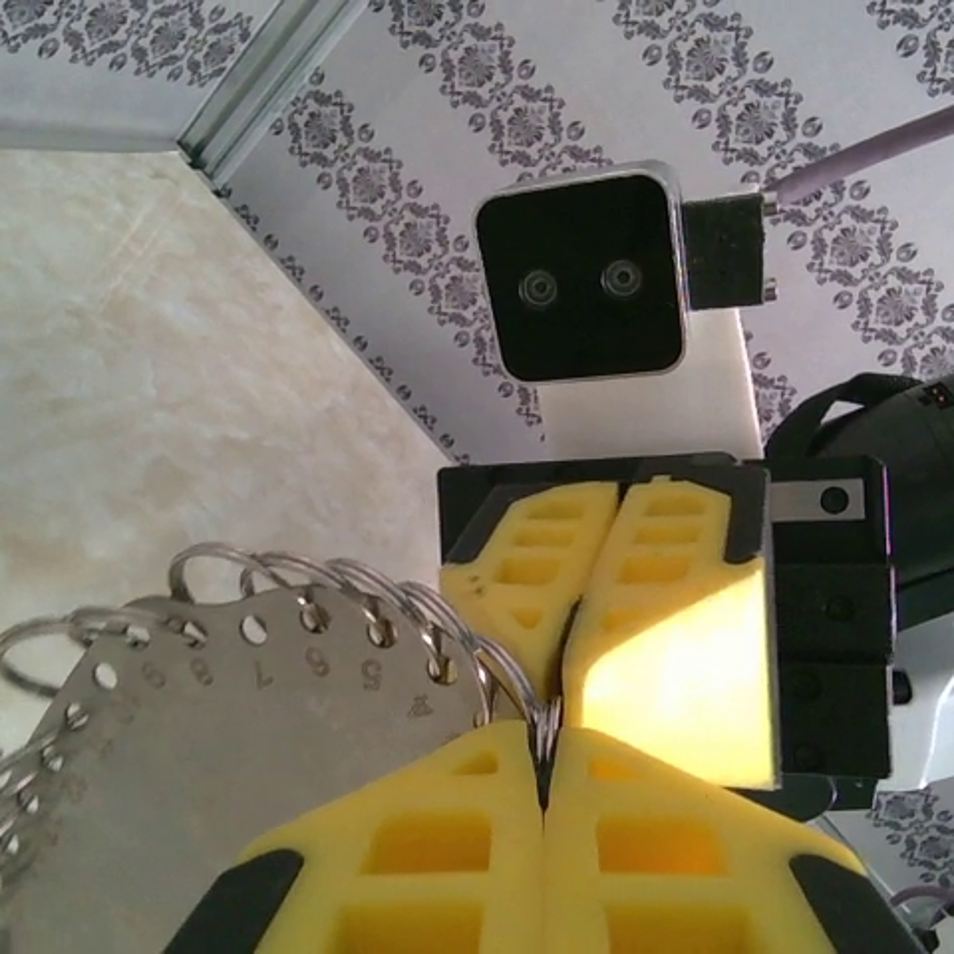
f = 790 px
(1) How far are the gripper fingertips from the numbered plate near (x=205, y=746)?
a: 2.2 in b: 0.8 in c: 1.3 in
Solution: a
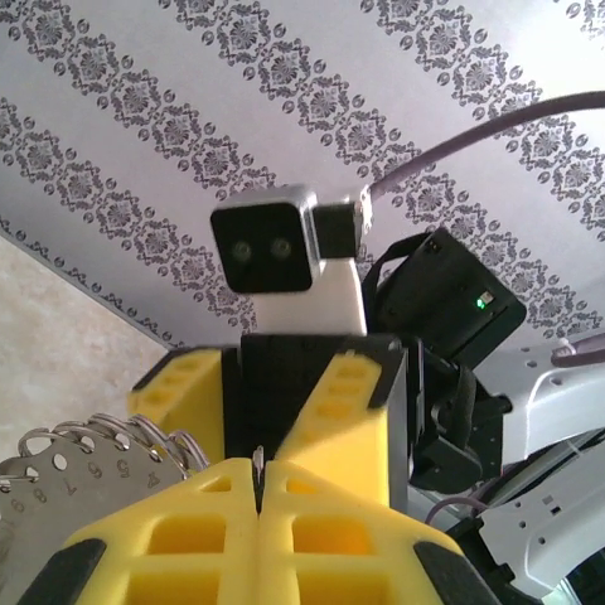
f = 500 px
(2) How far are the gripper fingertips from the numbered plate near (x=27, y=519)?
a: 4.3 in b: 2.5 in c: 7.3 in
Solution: b
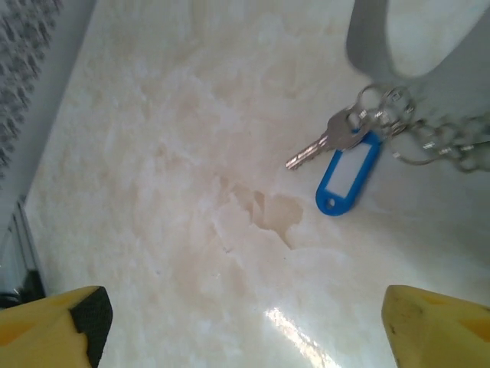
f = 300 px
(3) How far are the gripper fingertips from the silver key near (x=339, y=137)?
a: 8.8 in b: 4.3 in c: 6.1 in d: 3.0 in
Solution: b
